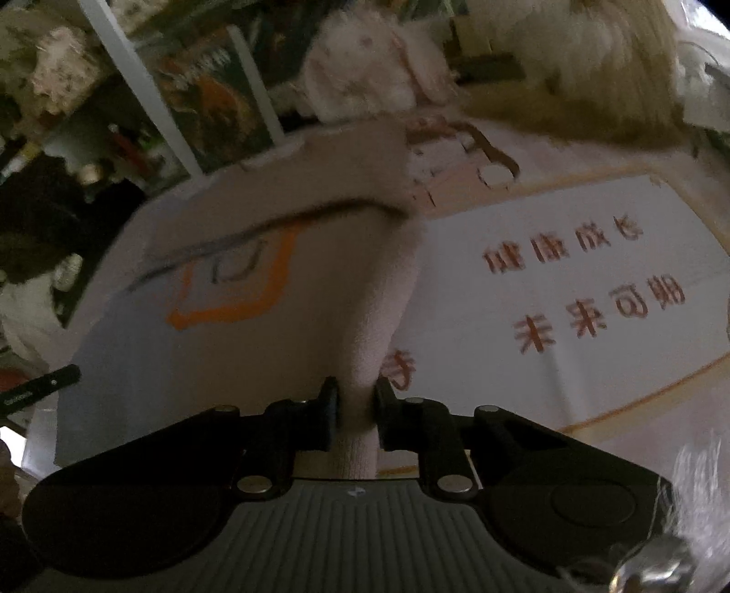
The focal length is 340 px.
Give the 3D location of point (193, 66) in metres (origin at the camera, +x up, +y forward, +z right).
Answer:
(0.391, 0.413, -0.261)

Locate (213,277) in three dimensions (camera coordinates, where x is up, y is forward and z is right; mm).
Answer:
(27, 316, -137)

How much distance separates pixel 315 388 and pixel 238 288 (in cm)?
13.7

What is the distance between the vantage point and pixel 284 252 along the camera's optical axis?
296 millimetres

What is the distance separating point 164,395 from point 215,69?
0.484 m

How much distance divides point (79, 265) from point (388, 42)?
630mm

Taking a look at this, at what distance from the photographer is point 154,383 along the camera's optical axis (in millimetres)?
255

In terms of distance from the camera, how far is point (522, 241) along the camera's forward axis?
0.225 m

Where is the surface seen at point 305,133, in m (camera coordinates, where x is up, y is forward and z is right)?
(0.276, 0.498, -0.076)

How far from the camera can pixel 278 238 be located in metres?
0.313

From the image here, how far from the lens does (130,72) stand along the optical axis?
0.402m

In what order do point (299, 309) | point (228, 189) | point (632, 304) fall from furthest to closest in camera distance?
point (228, 189)
point (299, 309)
point (632, 304)

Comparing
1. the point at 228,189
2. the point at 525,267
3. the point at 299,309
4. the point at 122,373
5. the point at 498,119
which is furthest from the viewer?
the point at 228,189

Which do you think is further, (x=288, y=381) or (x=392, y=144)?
(x=392, y=144)

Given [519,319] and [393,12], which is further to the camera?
[393,12]

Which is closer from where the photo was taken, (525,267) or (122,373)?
(525,267)

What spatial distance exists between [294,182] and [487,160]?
0.667 feet

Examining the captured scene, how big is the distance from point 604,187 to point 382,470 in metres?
0.286

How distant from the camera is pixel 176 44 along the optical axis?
20.73 inches

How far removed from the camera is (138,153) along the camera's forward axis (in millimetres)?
571

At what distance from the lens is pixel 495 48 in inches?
16.30

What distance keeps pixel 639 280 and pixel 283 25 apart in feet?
2.070

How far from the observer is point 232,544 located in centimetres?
3.9
